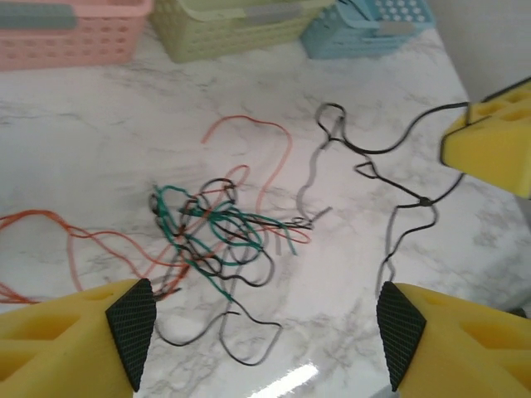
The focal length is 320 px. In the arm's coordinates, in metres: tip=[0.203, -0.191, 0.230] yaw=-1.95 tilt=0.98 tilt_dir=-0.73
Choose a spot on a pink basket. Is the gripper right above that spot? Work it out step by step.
Pink basket: pixel (104, 37)
Spot straight below the gripper: (153, 316)
Gap right in the picture ≈ -0.084 m
Gap up in the picture ≈ 0.232 m
Picture right, in the arm's axes = (cos(yaw), sin(yaw)) = (cos(-1.95), sin(-1.95)) = (-0.370, -0.929)
Picture up, in the arm's axes = (-sin(yaw), cos(yaw)) = (0.929, -0.370)
Move = gap right × picture right + gap up × picture up = -0.084 × (-0.370, -0.929) + 0.232 × (0.929, -0.370) = (0.247, -0.008) m
Goal = tip + move = (0.203, -0.191) + (0.247, -0.008) = (0.450, -0.199) m
Distance to move = √(0.247² + (-0.008)²) = 0.247 m
Lined up (within 0.02 m)? 0.247 ≥ 0.02, so no
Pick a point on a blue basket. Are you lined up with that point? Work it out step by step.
Blue basket: pixel (354, 28)
Spot straight below the gripper: (153, 316)
Gap right in the picture ≈ 0.189 m
Gap up in the picture ≈ 0.354 m
Picture right, in the arm's axes = (cos(yaw), sin(yaw)) = (cos(-1.95), sin(-1.95)) = (-0.370, -0.929)
Picture up, in the arm's axes = (-sin(yaw), cos(yaw)) = (0.929, -0.370)
Move = gap right × picture right + gap up × picture up = 0.189 × (-0.370, -0.929) + 0.354 × (0.929, -0.370) = (0.259, -0.307) m
Goal = tip + move = (0.203, -0.191) + (0.259, -0.307) = (0.462, -0.498) m
Distance to move = √(0.259² + (-0.307)²) = 0.402 m
Lined up (within 0.02 m)? 0.402 ≥ 0.02, so no
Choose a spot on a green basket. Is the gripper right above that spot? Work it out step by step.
Green basket: pixel (196, 29)
Spot straight below the gripper: (153, 316)
Gap right in the picture ≈ -0.007 m (measured in the arm's xy plane; from this camera angle, the point appears right of the landing spot)
Gap up in the picture ≈ 0.265 m
Picture right, in the arm's axes = (cos(yaw), sin(yaw)) = (cos(-1.95), sin(-1.95)) = (-0.370, -0.929)
Picture up, in the arm's axes = (-sin(yaw), cos(yaw)) = (0.929, -0.370)
Move = gap right × picture right + gap up × picture up = -0.007 × (-0.370, -0.929) + 0.265 × (0.929, -0.370) = (0.249, -0.092) m
Goal = tip + move = (0.203, -0.191) + (0.249, -0.092) = (0.452, -0.283) m
Distance to move = √(0.249² + (-0.092)²) = 0.265 m
Lined up (within 0.02 m)? 0.265 ≥ 0.02, so no
